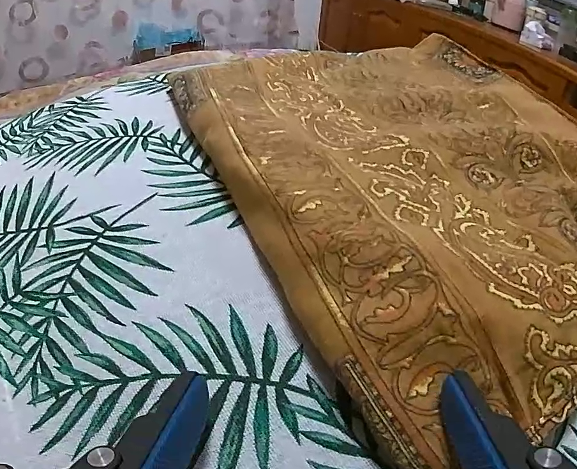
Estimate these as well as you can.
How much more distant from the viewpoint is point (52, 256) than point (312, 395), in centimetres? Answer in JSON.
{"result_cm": 4.1}
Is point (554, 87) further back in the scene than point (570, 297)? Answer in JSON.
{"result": true}
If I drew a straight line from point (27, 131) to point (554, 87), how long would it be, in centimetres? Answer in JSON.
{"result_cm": 129.6}
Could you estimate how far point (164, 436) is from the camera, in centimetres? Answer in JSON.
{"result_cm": 7.9}
